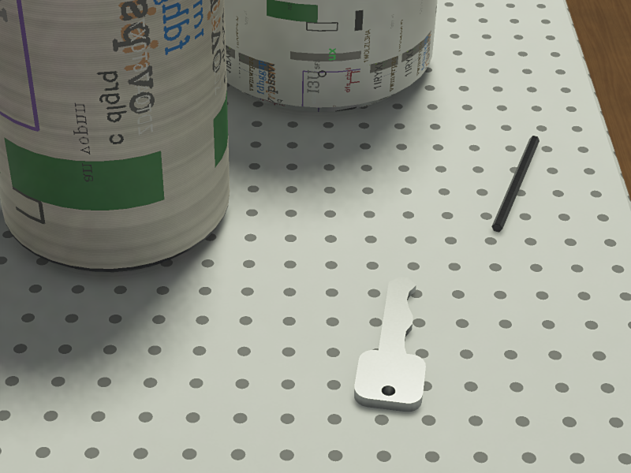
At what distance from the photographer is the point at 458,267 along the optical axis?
0.39m

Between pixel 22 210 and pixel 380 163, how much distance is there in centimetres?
12.7

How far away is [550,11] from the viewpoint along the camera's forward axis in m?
0.52

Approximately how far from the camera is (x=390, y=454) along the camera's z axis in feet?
1.09

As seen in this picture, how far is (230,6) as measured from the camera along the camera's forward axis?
439 mm

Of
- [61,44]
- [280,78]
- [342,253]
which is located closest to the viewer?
[61,44]

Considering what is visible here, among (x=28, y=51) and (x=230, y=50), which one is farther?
(x=230, y=50)

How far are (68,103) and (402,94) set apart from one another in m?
0.16

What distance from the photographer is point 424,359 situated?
36.1 centimetres

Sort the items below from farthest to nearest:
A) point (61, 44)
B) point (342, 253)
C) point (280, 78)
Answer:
point (280, 78) → point (342, 253) → point (61, 44)

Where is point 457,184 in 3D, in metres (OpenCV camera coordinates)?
(0.049, -0.018, 0.427)

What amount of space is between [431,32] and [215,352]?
0.551 ft

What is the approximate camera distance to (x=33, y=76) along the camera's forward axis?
0.34 metres

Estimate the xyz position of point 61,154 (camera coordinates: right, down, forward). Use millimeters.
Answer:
(-73, -24, 355)

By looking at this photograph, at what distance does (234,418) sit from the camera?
34.2 cm

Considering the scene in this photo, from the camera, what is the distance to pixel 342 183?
0.43m

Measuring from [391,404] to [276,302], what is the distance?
0.06m

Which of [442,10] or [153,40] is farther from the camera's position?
[442,10]

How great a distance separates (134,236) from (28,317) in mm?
40

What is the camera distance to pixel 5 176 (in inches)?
14.80

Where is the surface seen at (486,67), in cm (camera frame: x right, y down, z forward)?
(6.7, -6.6, 48.6)

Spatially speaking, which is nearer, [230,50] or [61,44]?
[61,44]
